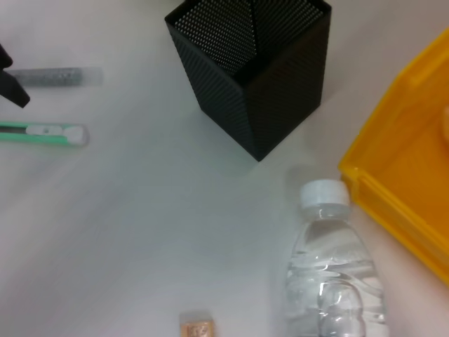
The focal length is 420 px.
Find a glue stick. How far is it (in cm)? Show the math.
Position in the image: (56, 75)
Edge pixels: (54, 68), (55, 87)
Apparent size = sqrt((55 - 54)^2 + (87 - 68)^2) = 19 px
Physical size: about 1.7 cm
Depth = focal length * physical size / apparent size = 420 * 1.7 / 19 = 37.6 cm
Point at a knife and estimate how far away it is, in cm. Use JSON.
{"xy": [41, 132], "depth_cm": 35.9}
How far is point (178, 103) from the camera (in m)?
0.360
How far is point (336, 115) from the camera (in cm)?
33.6
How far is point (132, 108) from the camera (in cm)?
36.4
